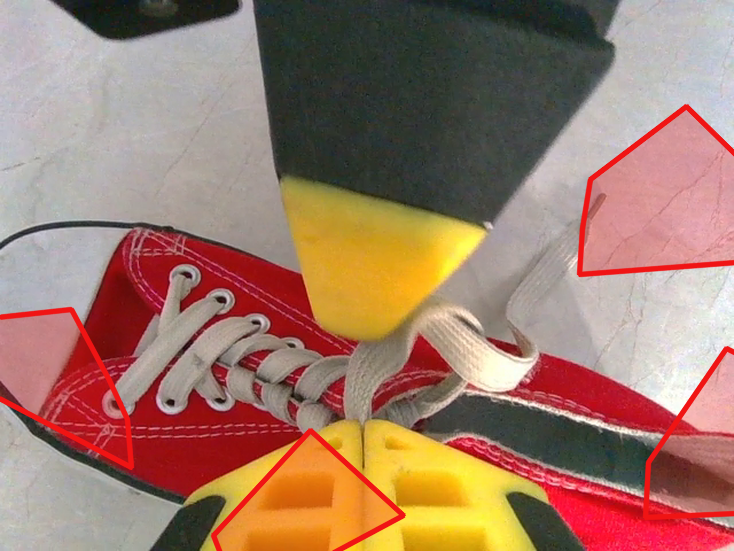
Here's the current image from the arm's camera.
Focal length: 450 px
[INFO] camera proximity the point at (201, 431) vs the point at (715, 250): the point at (201, 431)
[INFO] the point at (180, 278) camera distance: 15 cm
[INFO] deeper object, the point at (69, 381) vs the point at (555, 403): the point at (69, 381)
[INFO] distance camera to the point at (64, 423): 14 cm
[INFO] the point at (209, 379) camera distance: 13 cm
